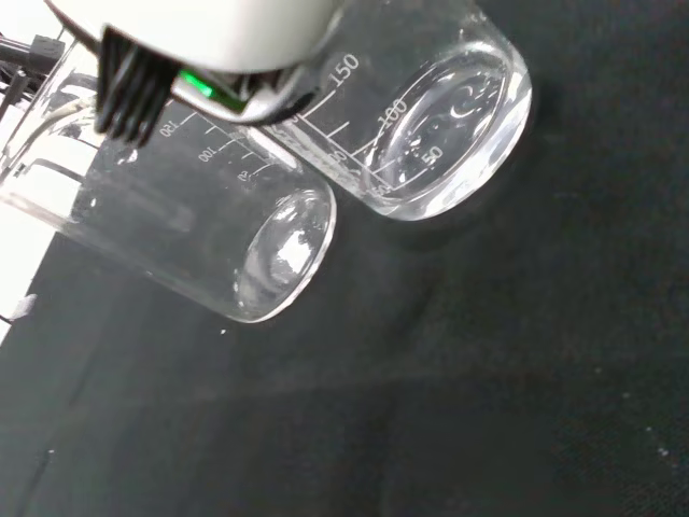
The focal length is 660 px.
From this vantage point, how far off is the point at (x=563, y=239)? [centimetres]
15.3 cm
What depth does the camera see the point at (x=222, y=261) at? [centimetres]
23.5 cm
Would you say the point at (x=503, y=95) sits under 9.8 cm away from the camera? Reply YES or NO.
NO
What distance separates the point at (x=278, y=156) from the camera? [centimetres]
22.7 cm
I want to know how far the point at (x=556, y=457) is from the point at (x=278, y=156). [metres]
0.139 m
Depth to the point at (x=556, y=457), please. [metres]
0.128 m
